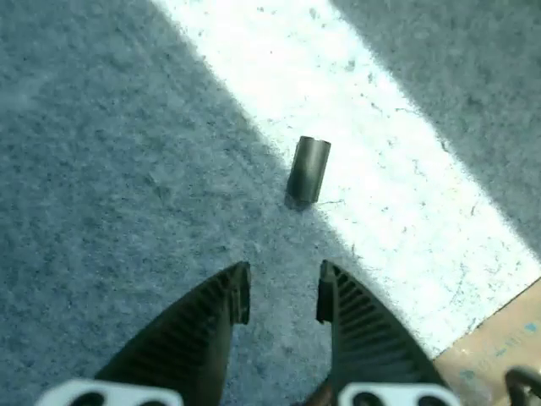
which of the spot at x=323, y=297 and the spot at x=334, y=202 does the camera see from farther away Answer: the spot at x=334, y=202
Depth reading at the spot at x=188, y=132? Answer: 21.1 centimeters
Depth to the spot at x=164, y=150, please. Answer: 21.1 centimeters
